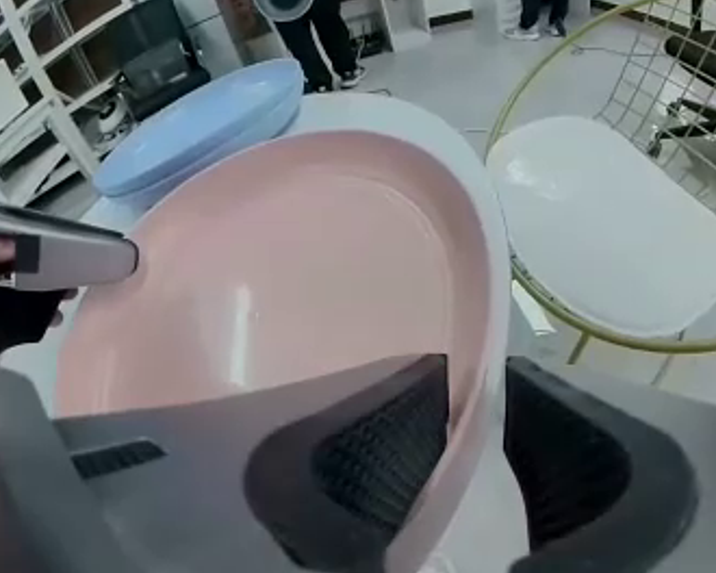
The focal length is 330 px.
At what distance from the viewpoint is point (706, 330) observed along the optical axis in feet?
1.846

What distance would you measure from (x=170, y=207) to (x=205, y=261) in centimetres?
4.0

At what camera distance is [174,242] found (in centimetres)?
20.6

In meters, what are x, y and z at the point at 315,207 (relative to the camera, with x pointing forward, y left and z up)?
(0.192, 0.025, 0.044)

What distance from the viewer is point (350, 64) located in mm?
1793

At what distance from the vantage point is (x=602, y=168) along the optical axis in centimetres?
36.5

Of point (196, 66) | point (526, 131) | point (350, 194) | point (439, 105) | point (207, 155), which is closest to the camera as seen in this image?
point (350, 194)

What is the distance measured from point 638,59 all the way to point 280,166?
233.4cm

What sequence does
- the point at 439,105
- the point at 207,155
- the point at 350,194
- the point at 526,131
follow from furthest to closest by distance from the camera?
the point at 439,105
the point at 526,131
the point at 207,155
the point at 350,194

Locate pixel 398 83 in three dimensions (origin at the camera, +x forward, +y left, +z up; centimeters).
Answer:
(175.6, -17.8, 120.8)

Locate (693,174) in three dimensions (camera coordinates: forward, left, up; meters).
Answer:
(0.720, -1.168, 0.341)

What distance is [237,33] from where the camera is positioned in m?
2.149

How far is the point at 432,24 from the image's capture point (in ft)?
7.668

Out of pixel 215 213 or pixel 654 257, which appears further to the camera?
pixel 654 257

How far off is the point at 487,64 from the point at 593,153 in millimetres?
1740

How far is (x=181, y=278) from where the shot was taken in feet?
0.678

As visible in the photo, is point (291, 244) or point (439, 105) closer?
point (291, 244)

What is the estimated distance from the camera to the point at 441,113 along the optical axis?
4.648 ft

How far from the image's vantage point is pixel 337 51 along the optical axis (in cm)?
169.3

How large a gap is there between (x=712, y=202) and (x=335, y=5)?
2.017 meters

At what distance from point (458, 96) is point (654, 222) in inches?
58.77

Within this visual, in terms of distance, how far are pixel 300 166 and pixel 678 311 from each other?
38.6cm

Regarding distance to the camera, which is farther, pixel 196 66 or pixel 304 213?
pixel 196 66
